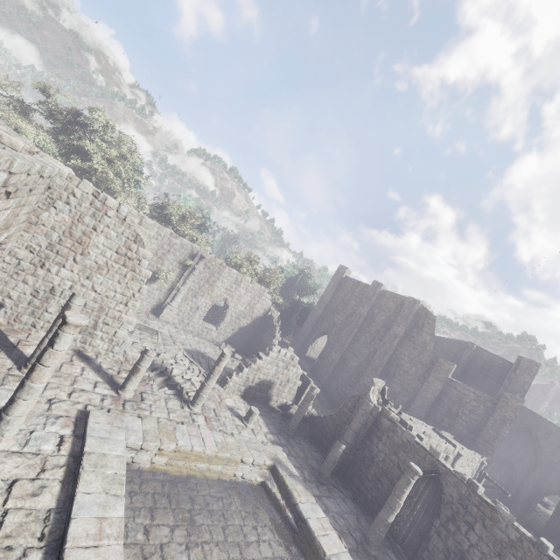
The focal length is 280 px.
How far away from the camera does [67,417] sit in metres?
9.48

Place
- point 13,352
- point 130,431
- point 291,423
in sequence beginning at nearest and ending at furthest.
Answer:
point 130,431 < point 13,352 < point 291,423

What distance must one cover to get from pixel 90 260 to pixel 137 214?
999cm

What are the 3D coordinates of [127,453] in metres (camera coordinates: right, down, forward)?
(-5.33, 6.07, 9.78)

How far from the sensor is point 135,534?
7602mm

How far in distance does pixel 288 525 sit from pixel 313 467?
504cm

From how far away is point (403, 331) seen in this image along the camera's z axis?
28.0 meters

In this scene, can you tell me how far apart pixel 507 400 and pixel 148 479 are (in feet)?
84.0

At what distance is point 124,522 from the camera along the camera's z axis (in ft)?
25.3

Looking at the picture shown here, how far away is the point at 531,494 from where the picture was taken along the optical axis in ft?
86.4

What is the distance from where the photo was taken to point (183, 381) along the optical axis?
1543 cm

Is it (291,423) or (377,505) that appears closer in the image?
(377,505)

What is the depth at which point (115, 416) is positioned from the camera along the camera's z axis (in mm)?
10328

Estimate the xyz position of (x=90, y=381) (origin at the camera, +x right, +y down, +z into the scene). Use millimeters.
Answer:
(-7955, 4281, 11758)

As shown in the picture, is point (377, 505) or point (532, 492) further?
point (532, 492)

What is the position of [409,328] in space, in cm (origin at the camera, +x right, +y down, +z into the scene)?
(1299, 489, 2819)

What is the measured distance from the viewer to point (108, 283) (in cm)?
1328

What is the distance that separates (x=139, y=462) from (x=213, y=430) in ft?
13.6

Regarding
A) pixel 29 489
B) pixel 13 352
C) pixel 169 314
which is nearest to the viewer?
pixel 29 489

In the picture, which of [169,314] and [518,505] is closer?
[169,314]

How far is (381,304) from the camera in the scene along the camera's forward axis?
30.6 m

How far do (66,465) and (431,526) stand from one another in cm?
1507

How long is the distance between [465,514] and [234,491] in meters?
10.1
